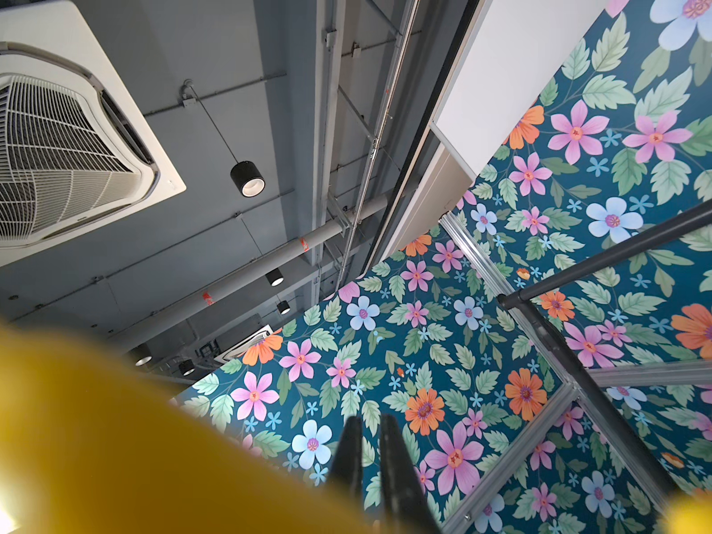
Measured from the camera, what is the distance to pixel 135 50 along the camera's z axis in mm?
1704

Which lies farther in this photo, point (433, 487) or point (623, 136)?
point (433, 487)

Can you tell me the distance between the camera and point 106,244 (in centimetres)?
276.8

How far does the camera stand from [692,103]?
0.378m

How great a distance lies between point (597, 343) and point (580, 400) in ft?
0.615

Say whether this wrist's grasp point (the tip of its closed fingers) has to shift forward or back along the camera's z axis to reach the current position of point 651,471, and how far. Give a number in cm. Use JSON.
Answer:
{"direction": "forward", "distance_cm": 33.7}

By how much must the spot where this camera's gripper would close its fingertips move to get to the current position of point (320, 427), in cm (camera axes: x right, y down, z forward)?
(-8.2, 28.8, 58.7)

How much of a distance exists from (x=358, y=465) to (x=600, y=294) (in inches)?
29.55

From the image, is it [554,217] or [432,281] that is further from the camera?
[432,281]

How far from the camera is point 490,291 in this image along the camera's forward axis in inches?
34.09

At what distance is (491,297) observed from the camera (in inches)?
33.84

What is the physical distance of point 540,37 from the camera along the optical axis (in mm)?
560

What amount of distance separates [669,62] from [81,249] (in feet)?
11.877

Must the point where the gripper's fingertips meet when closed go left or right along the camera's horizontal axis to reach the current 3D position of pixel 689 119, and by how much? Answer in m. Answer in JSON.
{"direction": "right", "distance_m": 0.448}

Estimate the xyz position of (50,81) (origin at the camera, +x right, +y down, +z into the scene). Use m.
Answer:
(-0.975, -0.550, 0.970)

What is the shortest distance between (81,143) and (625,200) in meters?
1.694

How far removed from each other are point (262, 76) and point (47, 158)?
61.58 inches

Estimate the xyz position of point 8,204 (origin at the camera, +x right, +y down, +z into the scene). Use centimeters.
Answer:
(-135.1, -22.5, 119.8)

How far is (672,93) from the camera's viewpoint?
0.389 meters

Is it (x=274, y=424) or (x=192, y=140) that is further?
(x=192, y=140)

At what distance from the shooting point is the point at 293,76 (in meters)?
2.281

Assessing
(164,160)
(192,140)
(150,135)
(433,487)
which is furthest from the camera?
(192,140)

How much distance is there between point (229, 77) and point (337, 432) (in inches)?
92.14

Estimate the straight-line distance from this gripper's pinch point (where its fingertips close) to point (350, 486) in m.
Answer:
0.027

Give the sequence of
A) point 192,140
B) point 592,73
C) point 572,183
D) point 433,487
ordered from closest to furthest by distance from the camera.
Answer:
point 592,73
point 572,183
point 433,487
point 192,140

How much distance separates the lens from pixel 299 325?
75.0cm

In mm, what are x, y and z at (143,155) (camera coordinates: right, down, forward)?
(-962, -470, 1371)
